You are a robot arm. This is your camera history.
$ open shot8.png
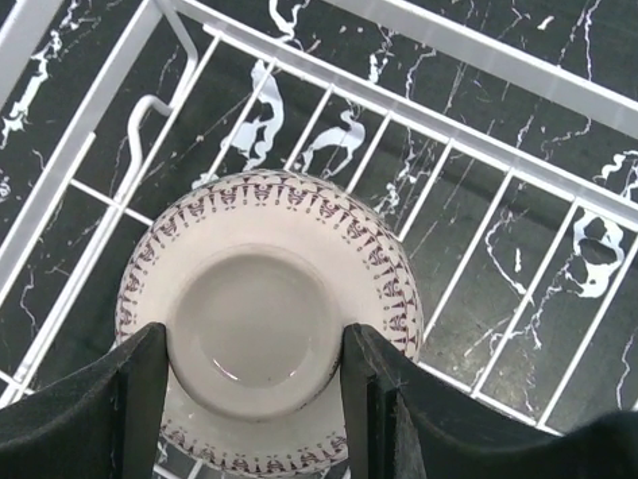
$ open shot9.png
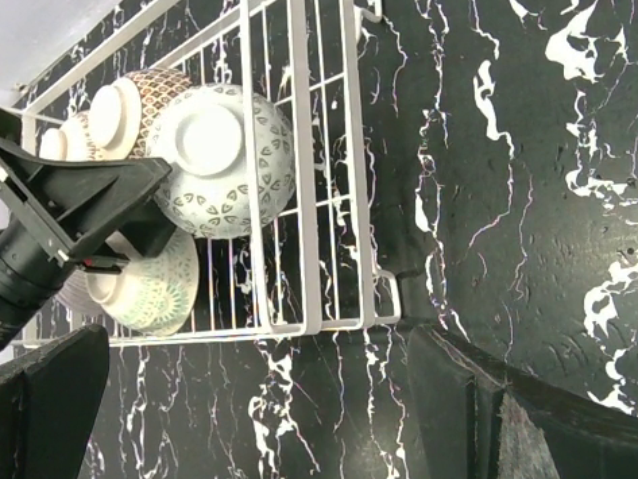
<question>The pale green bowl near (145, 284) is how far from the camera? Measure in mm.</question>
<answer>422</answer>
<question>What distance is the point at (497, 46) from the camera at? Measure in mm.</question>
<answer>348</answer>
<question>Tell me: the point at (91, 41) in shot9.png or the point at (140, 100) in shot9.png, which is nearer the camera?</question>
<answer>point at (140, 100) in shot9.png</answer>
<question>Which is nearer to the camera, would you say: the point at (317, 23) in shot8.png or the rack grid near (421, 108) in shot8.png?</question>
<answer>rack grid near (421, 108) in shot8.png</answer>
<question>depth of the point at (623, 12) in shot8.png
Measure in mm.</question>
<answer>263</answer>
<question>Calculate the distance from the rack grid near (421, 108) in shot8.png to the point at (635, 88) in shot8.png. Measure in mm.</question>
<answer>125</answer>
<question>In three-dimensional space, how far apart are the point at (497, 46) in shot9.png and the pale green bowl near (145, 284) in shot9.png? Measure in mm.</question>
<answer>307</answer>
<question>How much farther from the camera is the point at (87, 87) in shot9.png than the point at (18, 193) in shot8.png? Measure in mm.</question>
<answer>446</answer>
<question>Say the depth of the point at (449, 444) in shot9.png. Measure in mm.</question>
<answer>115</answer>
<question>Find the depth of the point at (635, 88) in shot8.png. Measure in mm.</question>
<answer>258</answer>
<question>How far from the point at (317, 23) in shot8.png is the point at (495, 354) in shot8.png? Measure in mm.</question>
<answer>179</answer>
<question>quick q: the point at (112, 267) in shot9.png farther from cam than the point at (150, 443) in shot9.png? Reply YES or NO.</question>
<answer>NO.</answer>
